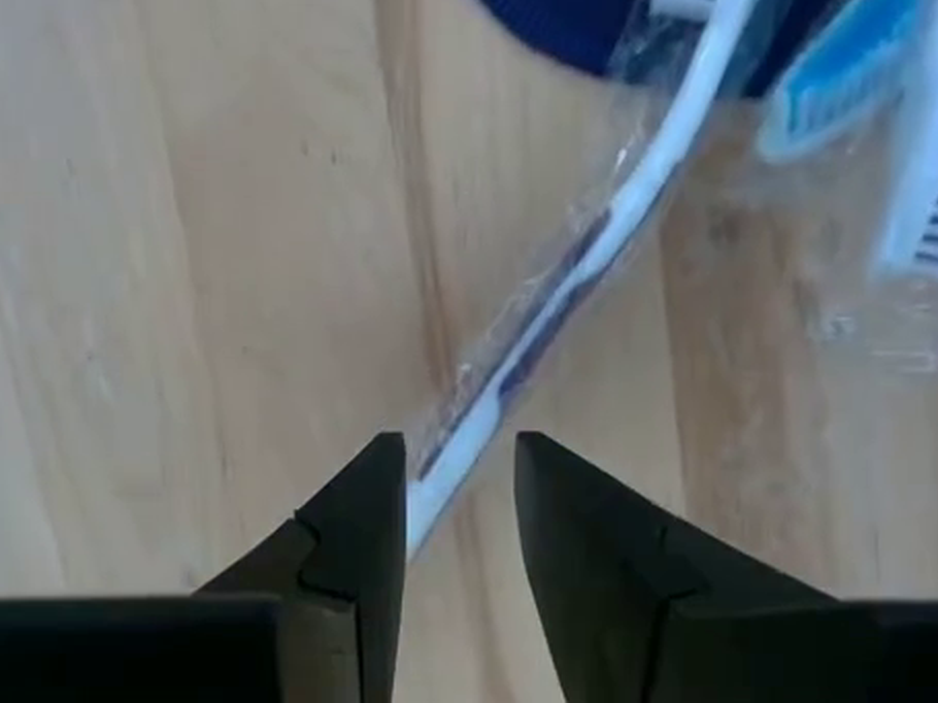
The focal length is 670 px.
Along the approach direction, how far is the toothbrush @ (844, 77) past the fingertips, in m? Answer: 0.020 m
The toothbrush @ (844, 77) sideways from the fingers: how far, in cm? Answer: 6.4 cm to the right
